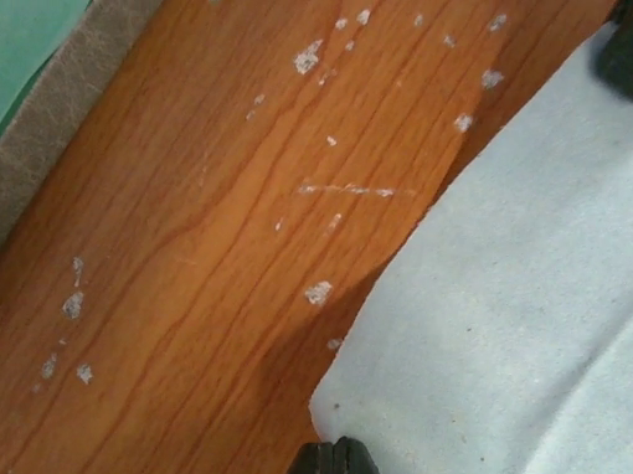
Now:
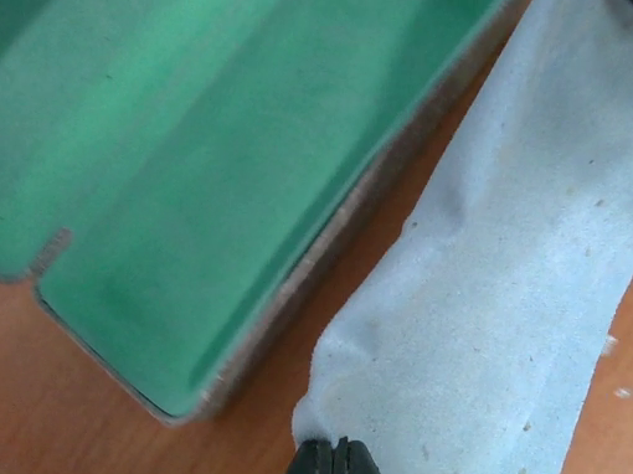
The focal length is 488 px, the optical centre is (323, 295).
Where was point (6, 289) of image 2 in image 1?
out of view
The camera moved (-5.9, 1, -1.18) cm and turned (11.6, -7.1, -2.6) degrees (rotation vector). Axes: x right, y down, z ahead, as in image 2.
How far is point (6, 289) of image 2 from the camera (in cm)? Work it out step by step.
In image 1: out of view, so can't triangulate
Depth by eye ≈ 15.8 cm
